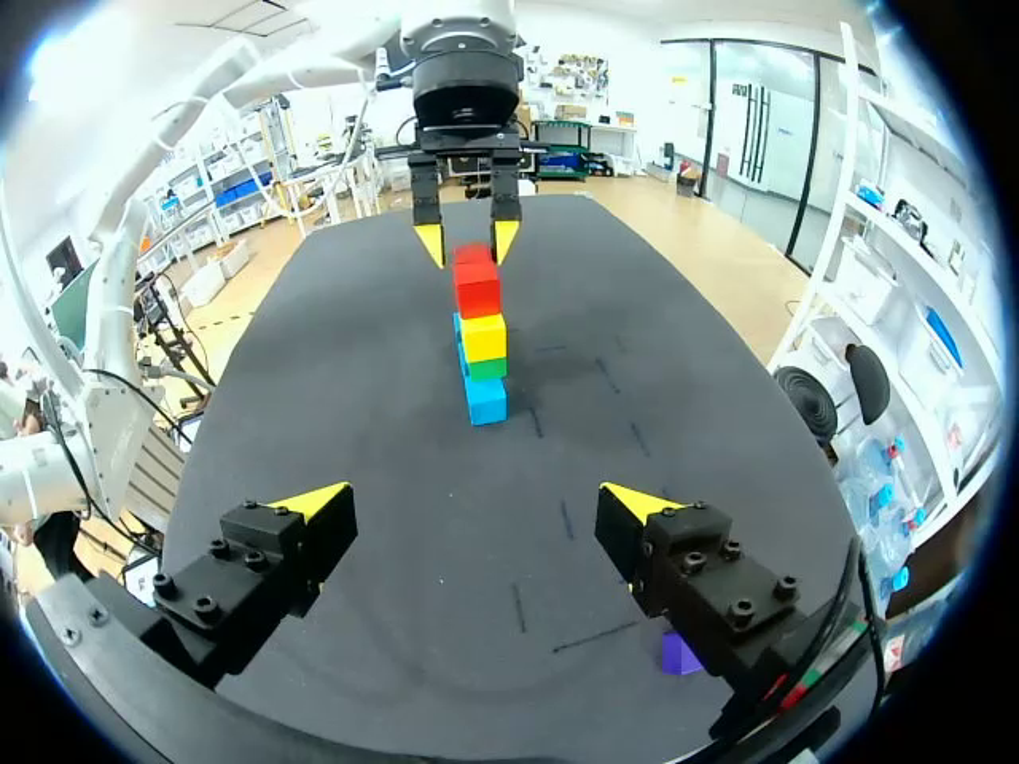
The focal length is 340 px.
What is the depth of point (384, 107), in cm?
280.9
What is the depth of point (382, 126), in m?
2.949
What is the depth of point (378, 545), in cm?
21.2
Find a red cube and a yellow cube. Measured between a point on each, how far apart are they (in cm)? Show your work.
Red cube: at (475, 279), depth ≈ 22.1 cm
Yellow cube: at (483, 333), depth ≈ 23.4 cm
Difference in the image plane ≈ 3.6 cm
Depth difference = 23.4 - 22.1 = 1.3 cm
Distance = √(difference in the image plane² + depth difference²) = √(3.6² + 1.3²) = 3.8 cm
